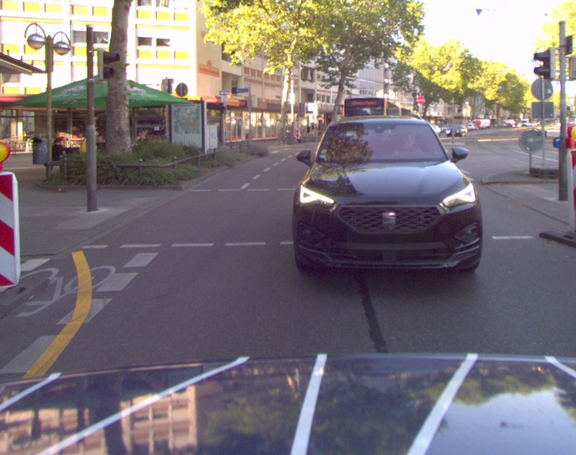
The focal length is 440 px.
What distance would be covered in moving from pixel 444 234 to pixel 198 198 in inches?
293

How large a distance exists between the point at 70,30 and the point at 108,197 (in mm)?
24710

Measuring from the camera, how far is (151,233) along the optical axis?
7368 mm

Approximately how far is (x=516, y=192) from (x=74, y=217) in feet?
30.0

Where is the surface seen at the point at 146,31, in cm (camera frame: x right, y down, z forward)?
(-1010, -1384, 3024)

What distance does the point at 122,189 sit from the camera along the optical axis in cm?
1095

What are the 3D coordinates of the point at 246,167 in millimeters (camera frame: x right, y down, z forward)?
(-1552, -2306, 16857)

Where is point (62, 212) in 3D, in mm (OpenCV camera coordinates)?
(-4365, -360, 9164)

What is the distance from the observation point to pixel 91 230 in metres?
7.68

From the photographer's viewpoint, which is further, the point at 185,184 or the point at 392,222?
the point at 185,184

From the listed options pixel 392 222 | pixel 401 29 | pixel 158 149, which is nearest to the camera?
pixel 392 222

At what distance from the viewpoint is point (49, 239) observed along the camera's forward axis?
720 cm

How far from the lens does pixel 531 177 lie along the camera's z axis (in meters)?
11.2

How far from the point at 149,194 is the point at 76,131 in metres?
28.6

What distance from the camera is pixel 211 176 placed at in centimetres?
1338

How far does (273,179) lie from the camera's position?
42.9ft

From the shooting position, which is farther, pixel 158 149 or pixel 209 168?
pixel 209 168

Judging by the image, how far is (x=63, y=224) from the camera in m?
8.10

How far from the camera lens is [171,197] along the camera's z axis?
1058 centimetres

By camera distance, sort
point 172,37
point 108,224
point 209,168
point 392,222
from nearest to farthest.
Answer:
point 392,222, point 108,224, point 209,168, point 172,37

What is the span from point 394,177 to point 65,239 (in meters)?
5.18

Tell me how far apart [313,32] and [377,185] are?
2608 cm

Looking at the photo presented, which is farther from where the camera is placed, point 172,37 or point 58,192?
point 172,37
